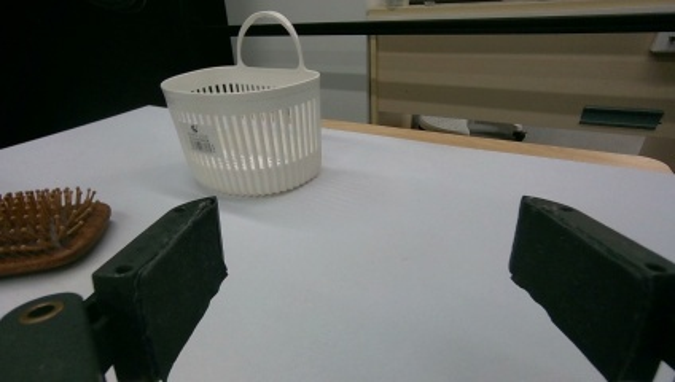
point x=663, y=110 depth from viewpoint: 1.116 meters.
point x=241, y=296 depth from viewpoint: 0.218 meters.
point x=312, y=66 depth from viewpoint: 1.577 meters.
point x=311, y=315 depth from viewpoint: 0.201 meters.
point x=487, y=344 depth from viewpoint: 0.178 meters.
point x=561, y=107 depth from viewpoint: 1.244 meters.
